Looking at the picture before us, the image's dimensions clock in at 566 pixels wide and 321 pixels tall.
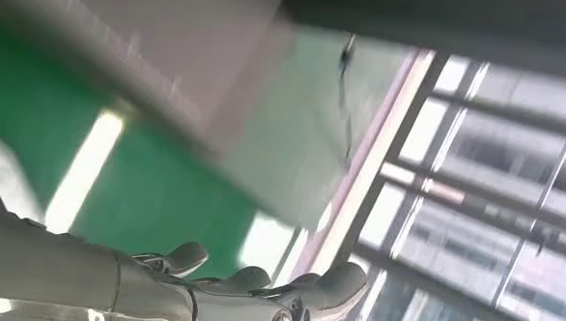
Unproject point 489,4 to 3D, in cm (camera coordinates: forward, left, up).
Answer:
(28.3, -13.4, 10.2)

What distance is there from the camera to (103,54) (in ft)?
0.818

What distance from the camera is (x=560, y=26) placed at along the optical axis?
0.261 metres

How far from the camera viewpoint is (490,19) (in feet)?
0.916

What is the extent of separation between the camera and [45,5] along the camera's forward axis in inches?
8.38

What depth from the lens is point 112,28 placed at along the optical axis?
0.246 metres

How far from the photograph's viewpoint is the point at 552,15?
265mm

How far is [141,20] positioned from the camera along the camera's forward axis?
0.850 ft

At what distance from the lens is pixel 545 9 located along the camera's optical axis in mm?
268

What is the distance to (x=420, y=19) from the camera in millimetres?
300

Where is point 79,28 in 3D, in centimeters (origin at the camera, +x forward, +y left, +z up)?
(23.1, 11.7, 7.6)

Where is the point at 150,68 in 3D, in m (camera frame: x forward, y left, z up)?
(0.279, 0.091, 0.063)
